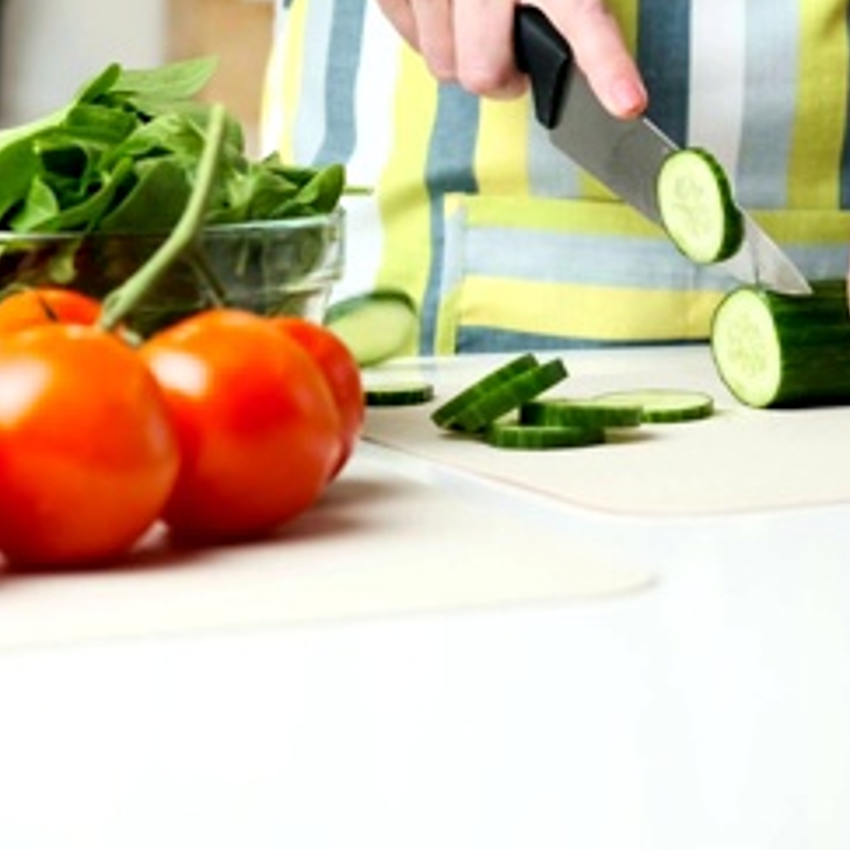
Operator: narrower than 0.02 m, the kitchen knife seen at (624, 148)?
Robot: no
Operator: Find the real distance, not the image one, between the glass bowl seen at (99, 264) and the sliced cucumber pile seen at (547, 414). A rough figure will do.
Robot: About 0.2 m.
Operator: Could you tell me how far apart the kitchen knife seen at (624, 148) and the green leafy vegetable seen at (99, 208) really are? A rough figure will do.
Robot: Looks like 0.3 m.
